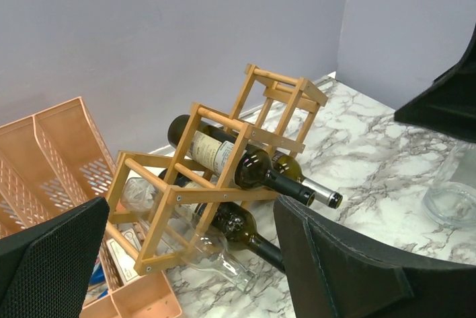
Check whether the dark wine bottle at pixel x=234, y=220 sits less than 0.2 m away from the jaw tips. Yes or no?
no

How far laterally do the gripper fingers have to travel to be aligned with the wooden wine rack at pixel x=212, y=193? (in metres) Roughly is fine. Number only. Count right as positive.
0.02

how far ahead along the gripper direction is the wooden wine rack at pixel x=212, y=193
(in metres) Roughly is fine. Number only.
0.16

